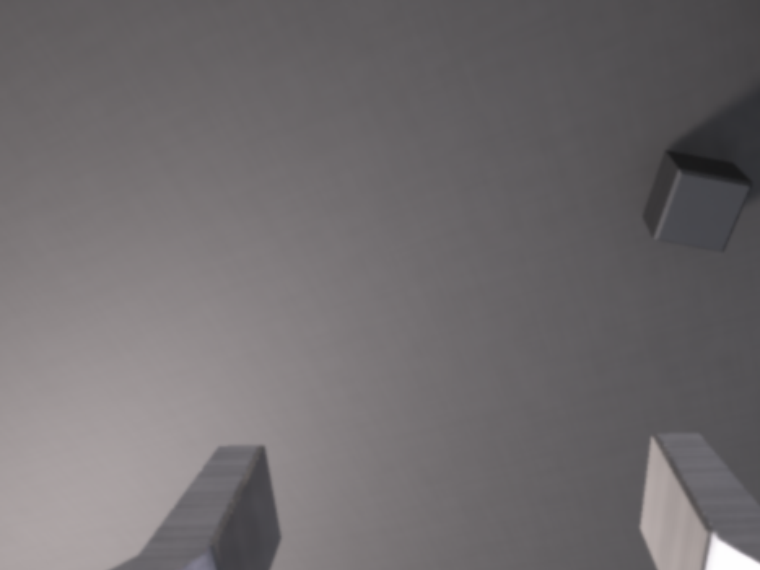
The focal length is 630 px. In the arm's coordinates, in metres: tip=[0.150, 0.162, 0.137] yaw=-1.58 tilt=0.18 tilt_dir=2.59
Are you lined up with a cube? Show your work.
Cube: pixel (695, 201)
Where the gripper would land: (492, 165)
Error right in the image ≈ 0.082 m
Error up in the image ≈ -0.005 m
Image right, in the arm's axes = (cos(yaw), sin(yaw)) = (cos(-1.58), sin(-1.58)) = (-0.009, -1.000)
Image up, in the arm's axes = (-sin(yaw), cos(yaw)) = (1.000, -0.009)
Move = error right · image right + error up · image up = 0.082 · (-0.009, -1.000) + (-0.005) · (1.000, -0.009) = (-0.006, -0.082) m
Goal = tip + move = (0.150, 0.162) + (-0.006, -0.082) = (0.144, 0.080) m
Length of the move = √((-0.006)² + (-0.082)²) = 0.082 m
Lined up (within 0.02 m)? 0.082 ≥ 0.02, so no
